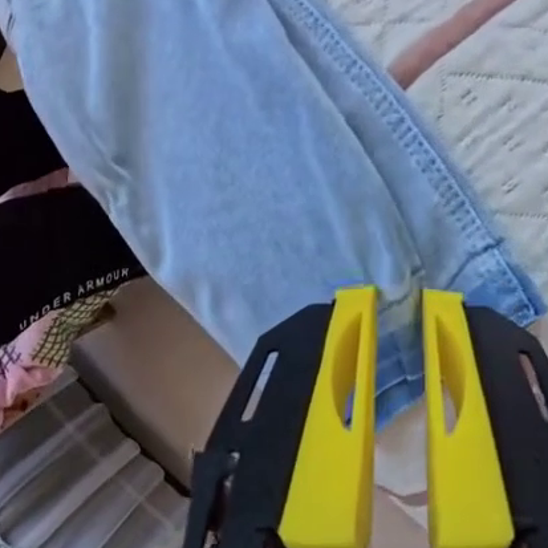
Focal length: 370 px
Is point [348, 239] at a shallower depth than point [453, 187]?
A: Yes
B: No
B
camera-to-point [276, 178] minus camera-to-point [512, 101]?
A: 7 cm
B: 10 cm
A
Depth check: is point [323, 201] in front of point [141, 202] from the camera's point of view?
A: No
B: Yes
B
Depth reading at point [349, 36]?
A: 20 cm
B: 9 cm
A
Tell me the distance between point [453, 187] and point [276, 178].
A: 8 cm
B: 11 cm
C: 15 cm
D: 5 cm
B
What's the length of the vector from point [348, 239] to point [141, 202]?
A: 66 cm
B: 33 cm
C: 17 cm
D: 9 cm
C
